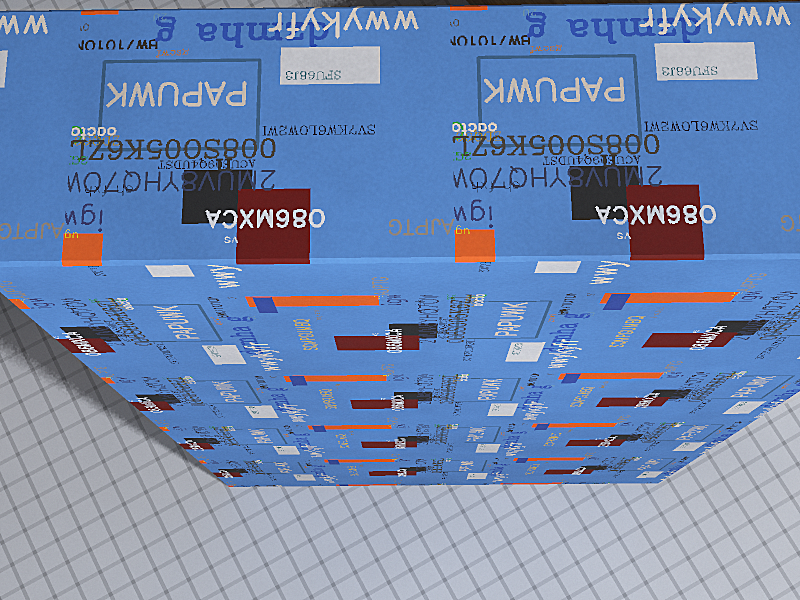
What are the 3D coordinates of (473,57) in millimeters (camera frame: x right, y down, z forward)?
(14, -46, 220)

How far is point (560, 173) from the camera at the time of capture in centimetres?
21.3

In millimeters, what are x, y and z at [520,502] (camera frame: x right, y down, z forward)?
(52, 87, 502)

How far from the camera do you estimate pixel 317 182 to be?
213 mm

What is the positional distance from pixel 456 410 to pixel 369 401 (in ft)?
0.095

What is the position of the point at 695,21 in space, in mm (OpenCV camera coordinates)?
(56, -53, 221)

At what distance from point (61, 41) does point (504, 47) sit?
3.31 inches

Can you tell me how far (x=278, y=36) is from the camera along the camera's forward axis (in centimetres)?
22.1

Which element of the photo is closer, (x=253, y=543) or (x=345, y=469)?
(x=345, y=469)

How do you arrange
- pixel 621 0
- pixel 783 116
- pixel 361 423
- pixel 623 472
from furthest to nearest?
pixel 623 472 → pixel 621 0 → pixel 361 423 → pixel 783 116

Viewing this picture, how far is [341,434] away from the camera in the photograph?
1.246 feet

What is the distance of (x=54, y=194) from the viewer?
21.3cm

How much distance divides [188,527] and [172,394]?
0.199m

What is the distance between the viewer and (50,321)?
0.804 ft

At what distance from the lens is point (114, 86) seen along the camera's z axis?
219 mm

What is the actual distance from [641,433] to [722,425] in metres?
0.027

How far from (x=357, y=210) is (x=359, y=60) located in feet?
0.099

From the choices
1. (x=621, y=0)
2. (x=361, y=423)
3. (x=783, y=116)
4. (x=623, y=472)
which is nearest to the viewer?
(x=783, y=116)

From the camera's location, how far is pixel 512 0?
20.62 inches

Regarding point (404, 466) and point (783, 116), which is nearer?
point (783, 116)

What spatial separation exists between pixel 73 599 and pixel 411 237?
0.344m

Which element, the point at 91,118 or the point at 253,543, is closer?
the point at 91,118

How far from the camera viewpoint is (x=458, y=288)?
224 millimetres
